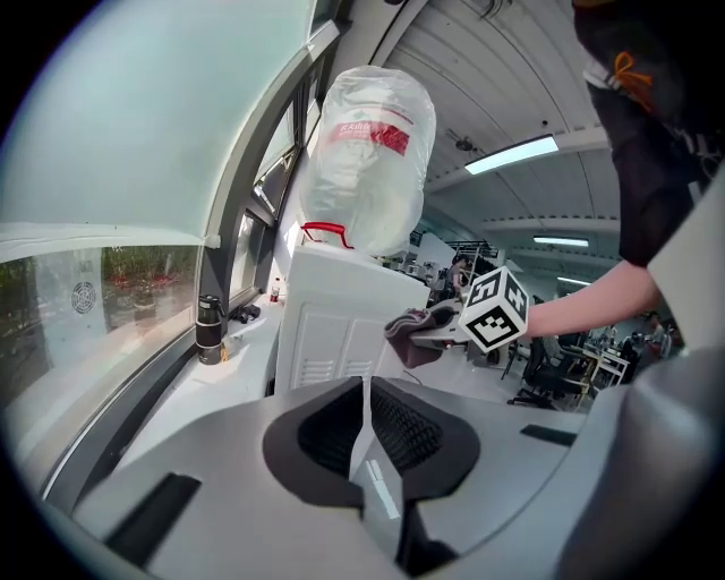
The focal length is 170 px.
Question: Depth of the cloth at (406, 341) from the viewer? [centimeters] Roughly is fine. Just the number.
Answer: 31

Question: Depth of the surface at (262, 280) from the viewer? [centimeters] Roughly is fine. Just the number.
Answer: 145

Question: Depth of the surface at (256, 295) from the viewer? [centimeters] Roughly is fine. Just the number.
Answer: 136

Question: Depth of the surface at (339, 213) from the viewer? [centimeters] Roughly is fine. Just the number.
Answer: 30

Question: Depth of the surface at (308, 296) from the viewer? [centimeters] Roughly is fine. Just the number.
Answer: 25

